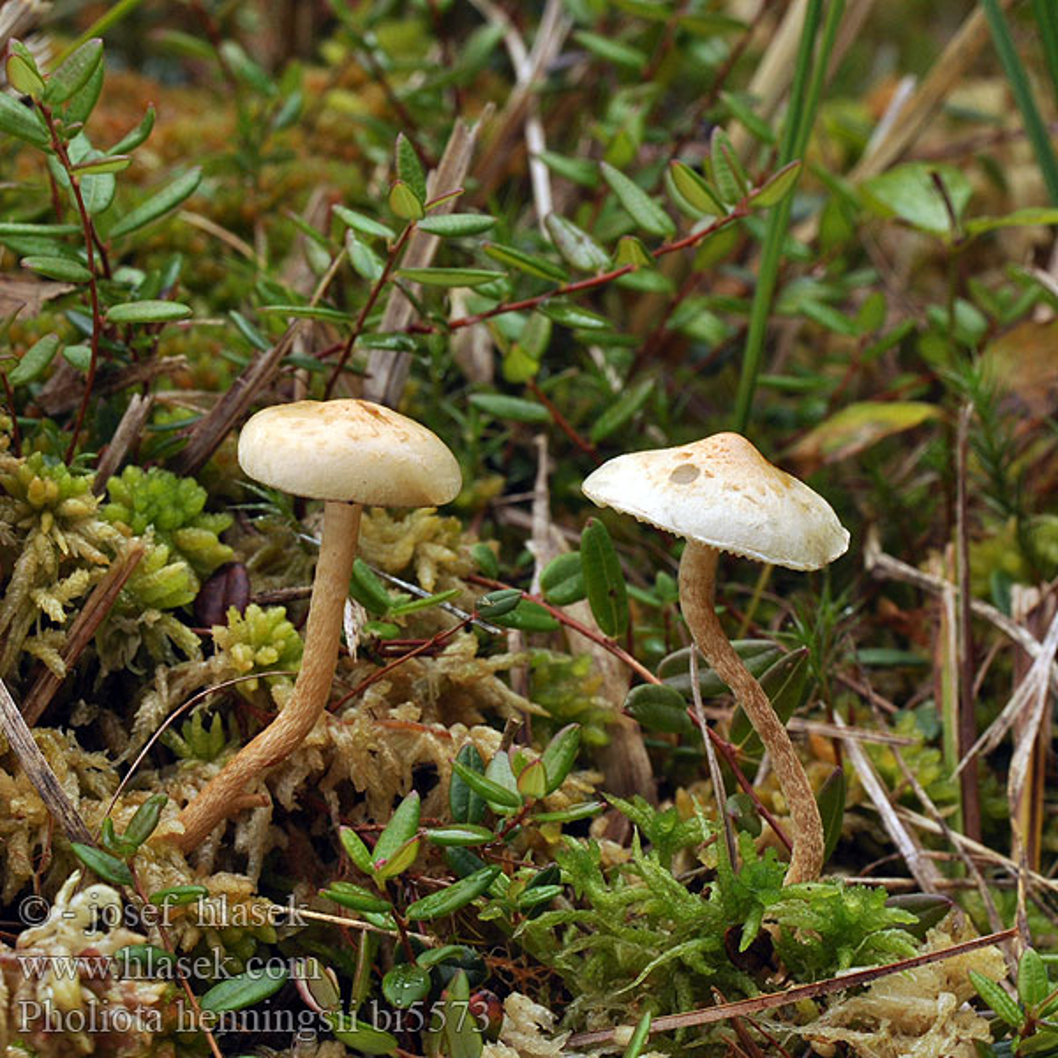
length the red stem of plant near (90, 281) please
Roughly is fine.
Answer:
~5 cm
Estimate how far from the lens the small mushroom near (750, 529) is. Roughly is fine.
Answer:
~18 cm
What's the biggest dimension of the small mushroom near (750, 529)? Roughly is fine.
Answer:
~5 cm
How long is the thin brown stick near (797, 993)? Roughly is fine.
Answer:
~5 cm
